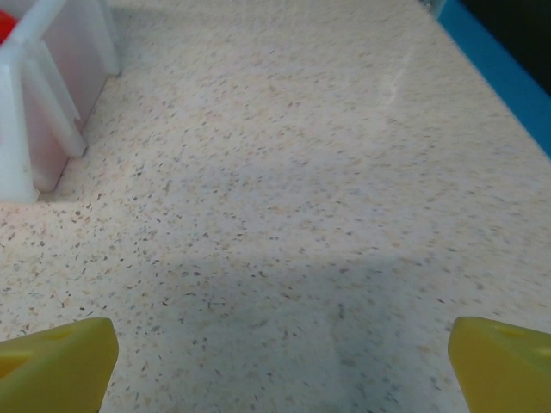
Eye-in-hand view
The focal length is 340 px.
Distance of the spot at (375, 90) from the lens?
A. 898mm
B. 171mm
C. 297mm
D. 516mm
C

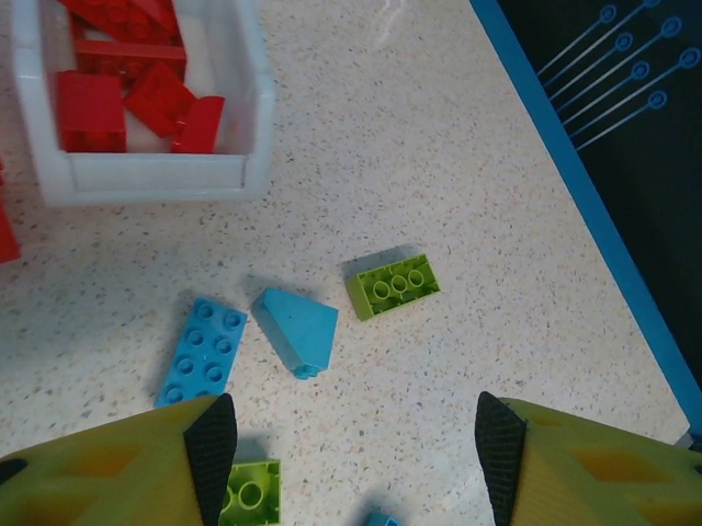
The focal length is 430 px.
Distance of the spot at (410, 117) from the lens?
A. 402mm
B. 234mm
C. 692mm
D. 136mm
A

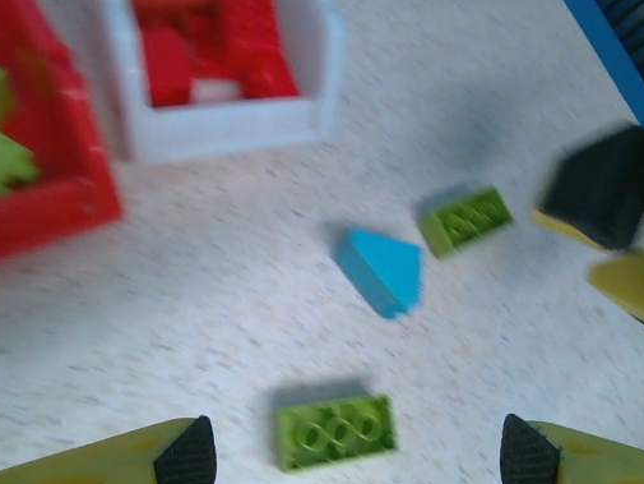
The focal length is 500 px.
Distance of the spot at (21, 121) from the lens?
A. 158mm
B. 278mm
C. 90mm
B

